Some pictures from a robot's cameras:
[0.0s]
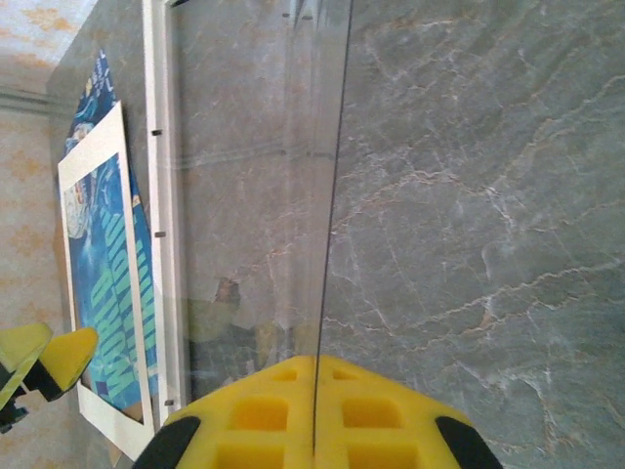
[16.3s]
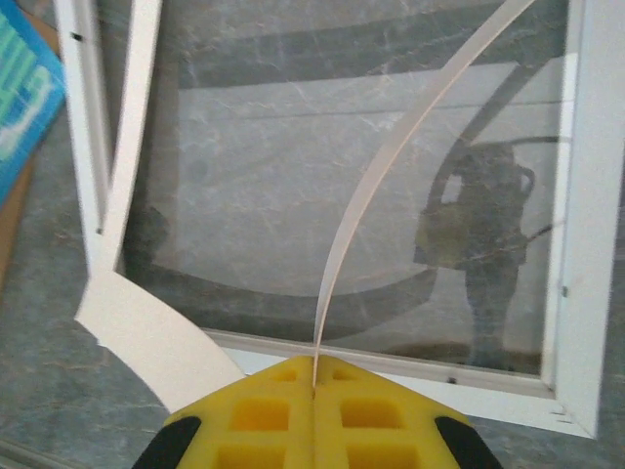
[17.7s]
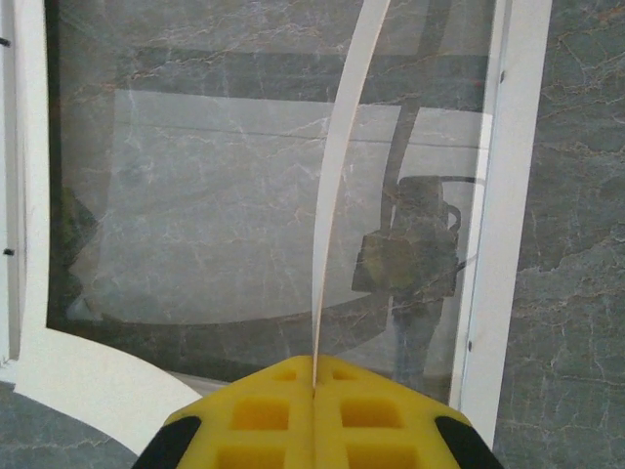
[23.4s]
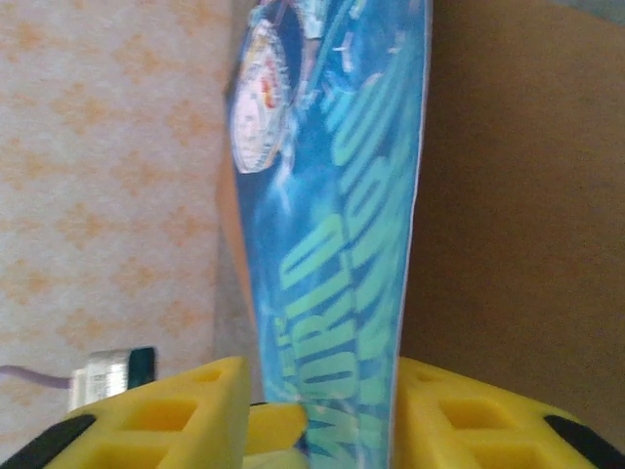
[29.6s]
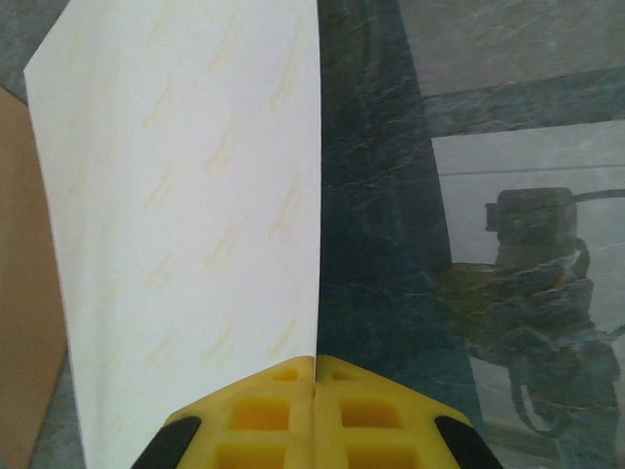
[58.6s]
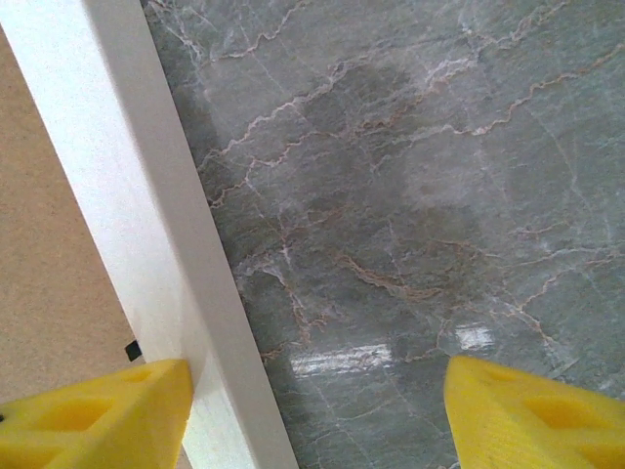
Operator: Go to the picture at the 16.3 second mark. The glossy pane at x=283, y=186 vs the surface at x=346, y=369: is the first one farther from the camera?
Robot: yes
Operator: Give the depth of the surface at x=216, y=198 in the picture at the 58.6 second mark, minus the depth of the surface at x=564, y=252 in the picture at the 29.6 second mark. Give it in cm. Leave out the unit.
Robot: -4.1
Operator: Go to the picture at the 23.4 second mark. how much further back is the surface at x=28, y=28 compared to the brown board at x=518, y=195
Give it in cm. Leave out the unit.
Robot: 29.0
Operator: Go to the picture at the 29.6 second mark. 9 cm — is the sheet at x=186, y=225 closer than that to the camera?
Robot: no
